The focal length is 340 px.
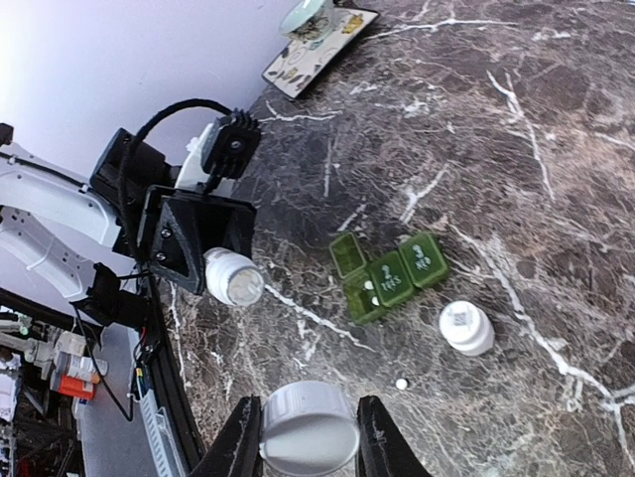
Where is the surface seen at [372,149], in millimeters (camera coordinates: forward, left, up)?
(365, -72, 100)

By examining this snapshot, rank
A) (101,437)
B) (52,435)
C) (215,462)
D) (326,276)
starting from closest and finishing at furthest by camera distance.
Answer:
(215,462) < (326,276) < (101,437) < (52,435)

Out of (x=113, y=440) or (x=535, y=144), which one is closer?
(x=535, y=144)

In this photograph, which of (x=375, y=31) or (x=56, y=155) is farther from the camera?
(x=56, y=155)

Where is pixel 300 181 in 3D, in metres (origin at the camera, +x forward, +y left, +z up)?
(0.430, 0.010, 0.074)

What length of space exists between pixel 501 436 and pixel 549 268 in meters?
0.119

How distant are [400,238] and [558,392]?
183mm

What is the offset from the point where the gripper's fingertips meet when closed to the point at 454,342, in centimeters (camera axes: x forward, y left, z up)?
(8.8, -8.6, -0.8)

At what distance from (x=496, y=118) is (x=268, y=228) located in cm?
29.6

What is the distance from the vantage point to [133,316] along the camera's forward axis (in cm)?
53.4

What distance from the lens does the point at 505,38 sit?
0.960 ft

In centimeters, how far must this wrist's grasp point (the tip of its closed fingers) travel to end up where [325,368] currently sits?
20.7

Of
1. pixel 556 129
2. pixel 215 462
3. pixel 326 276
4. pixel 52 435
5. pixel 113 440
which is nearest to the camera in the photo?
pixel 215 462

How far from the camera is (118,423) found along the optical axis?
510 mm

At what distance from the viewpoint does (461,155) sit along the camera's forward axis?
28.4cm

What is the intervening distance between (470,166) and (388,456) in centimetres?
27.0

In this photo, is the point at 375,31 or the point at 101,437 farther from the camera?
the point at 101,437

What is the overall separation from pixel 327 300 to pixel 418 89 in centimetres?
25.7

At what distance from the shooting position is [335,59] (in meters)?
0.507

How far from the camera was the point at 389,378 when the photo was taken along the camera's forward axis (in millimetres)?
247

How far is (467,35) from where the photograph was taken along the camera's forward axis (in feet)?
1.093

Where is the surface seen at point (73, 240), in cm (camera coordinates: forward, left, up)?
(62.8, 51.6, -0.3)

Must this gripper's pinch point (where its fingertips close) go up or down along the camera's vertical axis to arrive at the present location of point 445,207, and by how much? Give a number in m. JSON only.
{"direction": "up", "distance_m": 0.080}

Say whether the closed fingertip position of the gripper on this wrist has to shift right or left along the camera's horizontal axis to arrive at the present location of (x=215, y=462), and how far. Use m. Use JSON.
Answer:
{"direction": "left", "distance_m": 0.020}

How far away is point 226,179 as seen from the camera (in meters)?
0.265

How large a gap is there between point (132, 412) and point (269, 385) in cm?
33.8

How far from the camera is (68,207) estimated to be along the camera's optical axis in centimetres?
31.5
